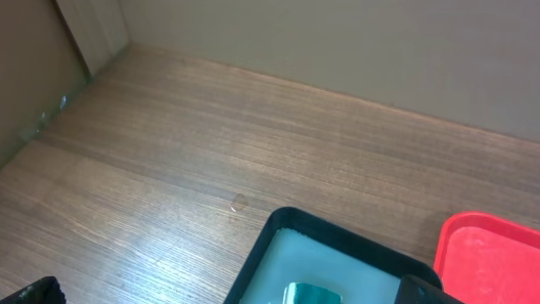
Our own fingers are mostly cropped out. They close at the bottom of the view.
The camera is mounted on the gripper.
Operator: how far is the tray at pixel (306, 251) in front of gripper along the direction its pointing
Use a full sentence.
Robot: Ignoring sideways offset, the tray at pixel (306, 251) is ahead of the fingertips along the tool axis by 24.6 centimetres.
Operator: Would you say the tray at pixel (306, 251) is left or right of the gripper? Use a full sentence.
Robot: To reach the tray at pixel (306, 251), the hand has to go right.
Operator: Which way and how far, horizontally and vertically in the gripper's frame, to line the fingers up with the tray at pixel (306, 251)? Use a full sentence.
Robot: The in-plane displacement from the gripper axis to the tray at pixel (306, 251) amounts to 9.0 centimetres to the right and 18.2 centimetres down.
